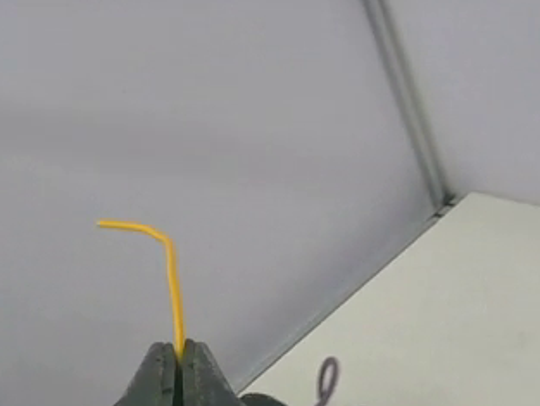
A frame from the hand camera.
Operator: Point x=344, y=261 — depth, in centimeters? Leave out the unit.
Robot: 114.8
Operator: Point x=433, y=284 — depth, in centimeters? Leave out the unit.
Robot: 101.7
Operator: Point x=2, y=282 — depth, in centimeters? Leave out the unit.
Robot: 82.4
